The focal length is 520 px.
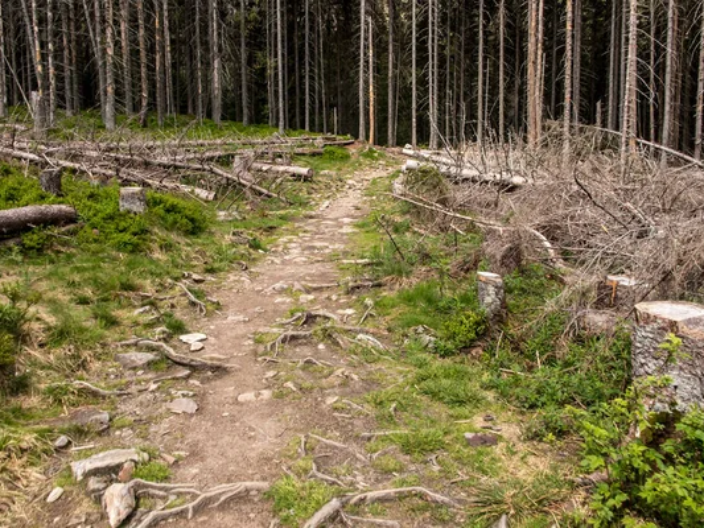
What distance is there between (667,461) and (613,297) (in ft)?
8.44

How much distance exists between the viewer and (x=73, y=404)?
4.87m

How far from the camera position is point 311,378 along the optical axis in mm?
5581

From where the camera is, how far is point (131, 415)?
482 cm

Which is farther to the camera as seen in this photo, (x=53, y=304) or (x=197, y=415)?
(x=53, y=304)

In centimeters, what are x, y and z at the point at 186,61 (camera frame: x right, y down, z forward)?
(-1150, -1413, 3632)

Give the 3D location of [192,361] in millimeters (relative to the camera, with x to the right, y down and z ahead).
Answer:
(-1789, 1088, 5839)

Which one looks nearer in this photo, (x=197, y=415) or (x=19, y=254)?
(x=197, y=415)

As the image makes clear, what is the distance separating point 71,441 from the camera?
433 centimetres

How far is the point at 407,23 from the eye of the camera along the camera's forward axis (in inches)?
1439

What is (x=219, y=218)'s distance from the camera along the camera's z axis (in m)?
12.4

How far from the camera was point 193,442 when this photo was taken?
175 inches

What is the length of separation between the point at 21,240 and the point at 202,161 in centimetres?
704

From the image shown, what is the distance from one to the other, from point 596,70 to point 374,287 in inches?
1406

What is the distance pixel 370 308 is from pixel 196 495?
13.2ft

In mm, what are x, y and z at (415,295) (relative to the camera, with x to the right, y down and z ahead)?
(910, 445, 7417)

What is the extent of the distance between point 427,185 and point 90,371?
8.41 metres

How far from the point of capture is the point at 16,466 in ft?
12.7

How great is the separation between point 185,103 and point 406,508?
4725 centimetres

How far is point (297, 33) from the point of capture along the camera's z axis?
120 ft

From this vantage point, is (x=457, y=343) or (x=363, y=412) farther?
(x=457, y=343)

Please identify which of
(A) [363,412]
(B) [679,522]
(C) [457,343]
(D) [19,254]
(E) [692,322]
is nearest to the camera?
(B) [679,522]

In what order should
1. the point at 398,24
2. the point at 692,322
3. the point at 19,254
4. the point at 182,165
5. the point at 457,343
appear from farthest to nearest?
the point at 398,24, the point at 182,165, the point at 19,254, the point at 457,343, the point at 692,322
